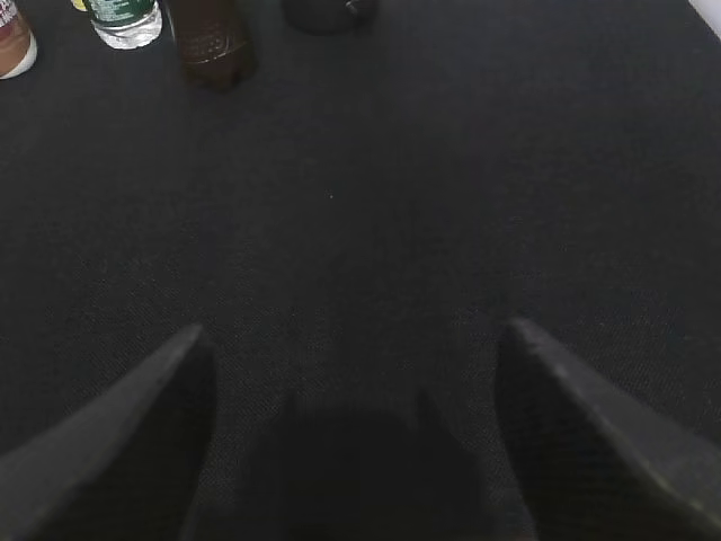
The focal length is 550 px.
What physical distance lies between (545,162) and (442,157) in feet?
0.202

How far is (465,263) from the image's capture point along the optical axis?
0.294m

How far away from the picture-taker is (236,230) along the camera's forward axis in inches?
12.61

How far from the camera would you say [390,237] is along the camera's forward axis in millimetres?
308

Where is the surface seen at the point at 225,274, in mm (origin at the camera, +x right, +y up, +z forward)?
(-75, -13, 302)

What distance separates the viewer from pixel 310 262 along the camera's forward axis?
0.994 feet

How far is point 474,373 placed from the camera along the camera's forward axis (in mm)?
257

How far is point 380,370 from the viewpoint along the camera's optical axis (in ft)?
0.861

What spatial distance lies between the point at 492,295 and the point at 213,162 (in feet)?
0.639

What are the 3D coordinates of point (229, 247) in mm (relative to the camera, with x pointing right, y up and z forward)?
(-76, 1, 313)

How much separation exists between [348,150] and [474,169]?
80mm

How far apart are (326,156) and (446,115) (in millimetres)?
85

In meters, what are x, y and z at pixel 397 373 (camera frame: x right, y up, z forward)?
(0.016, -0.058, 0.260)

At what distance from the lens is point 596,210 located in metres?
0.307

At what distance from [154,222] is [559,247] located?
23.0 cm

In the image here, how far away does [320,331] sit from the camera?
0.277m

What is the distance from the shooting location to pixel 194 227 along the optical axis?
1.062 ft

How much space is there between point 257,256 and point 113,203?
105mm
